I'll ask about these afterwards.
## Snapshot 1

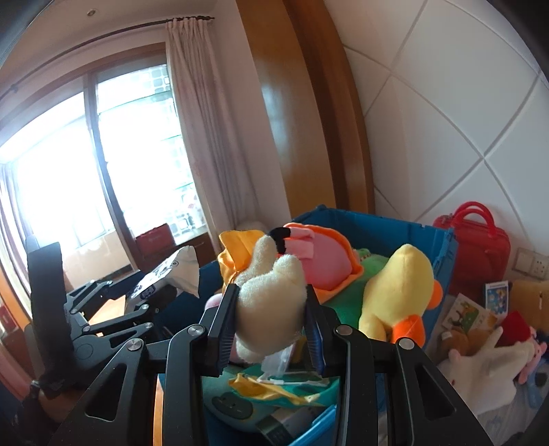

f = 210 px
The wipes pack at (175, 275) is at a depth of 19.1 centimetres.
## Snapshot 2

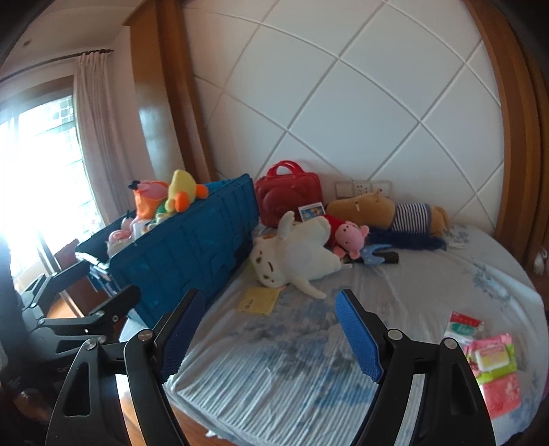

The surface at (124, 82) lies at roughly 107.2 centimetres from the camera.
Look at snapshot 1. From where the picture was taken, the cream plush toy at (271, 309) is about 9.4 centimetres away.
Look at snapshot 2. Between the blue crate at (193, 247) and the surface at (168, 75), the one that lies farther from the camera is the surface at (168, 75).
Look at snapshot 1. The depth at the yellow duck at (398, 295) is 16.6 centimetres.
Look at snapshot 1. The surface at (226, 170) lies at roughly 139.3 centimetres from the camera.
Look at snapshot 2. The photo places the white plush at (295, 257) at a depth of 56.0 centimetres.
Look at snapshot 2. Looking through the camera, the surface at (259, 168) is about 103.6 centimetres away.
